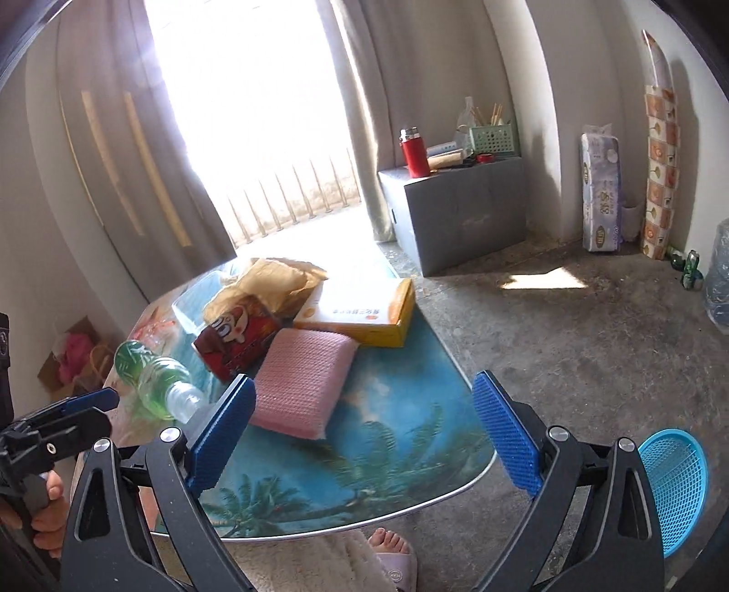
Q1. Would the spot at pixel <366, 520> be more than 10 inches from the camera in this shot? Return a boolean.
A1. False

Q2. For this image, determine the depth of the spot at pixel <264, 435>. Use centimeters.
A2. Along the camera's viewing axis, the spot at pixel <264, 435> is 22.3 centimeters out.

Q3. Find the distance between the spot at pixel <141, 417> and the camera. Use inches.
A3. In camera coordinates, the spot at pixel <141, 417> has a depth of 10.7 inches.

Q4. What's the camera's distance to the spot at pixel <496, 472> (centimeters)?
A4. In this image, the depth of the spot at pixel <496, 472> is roughly 49.3 centimeters.

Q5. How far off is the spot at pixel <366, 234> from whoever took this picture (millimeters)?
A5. Seen from the camera, the spot at pixel <366, 234> lies at a depth of 1675 millimeters.

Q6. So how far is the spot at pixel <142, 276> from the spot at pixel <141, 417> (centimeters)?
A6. The segment joining the spot at pixel <142, 276> and the spot at pixel <141, 417> has a length of 118.6 centimeters.

